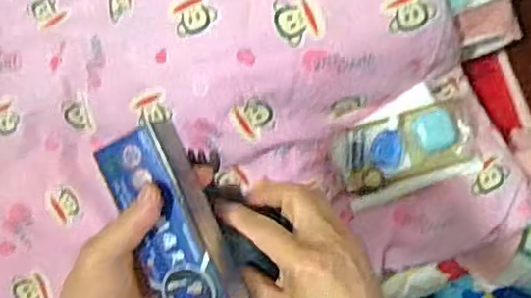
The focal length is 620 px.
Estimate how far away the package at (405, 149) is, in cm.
76.5
